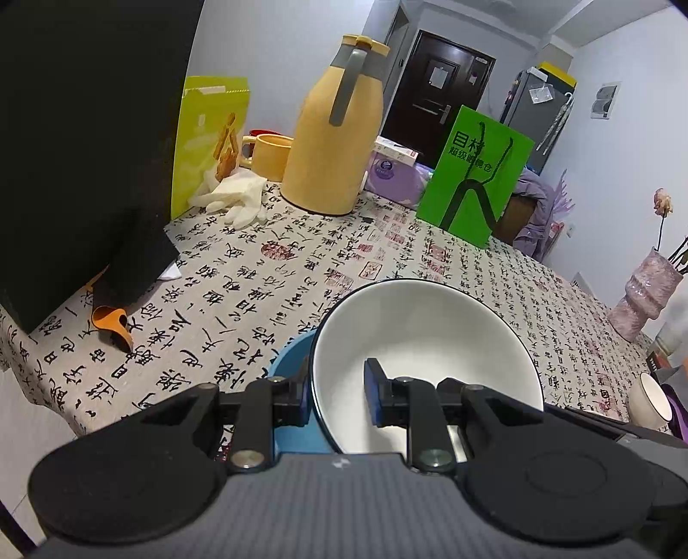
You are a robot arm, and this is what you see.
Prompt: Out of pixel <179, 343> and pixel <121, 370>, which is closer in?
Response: pixel <121, 370>

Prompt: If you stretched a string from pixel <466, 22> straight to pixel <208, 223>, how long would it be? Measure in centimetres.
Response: 515.3 cm

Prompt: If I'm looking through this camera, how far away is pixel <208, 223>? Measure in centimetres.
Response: 43.4 cm

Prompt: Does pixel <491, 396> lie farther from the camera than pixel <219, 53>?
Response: no

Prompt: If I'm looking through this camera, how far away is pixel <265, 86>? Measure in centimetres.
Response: 261.9 cm

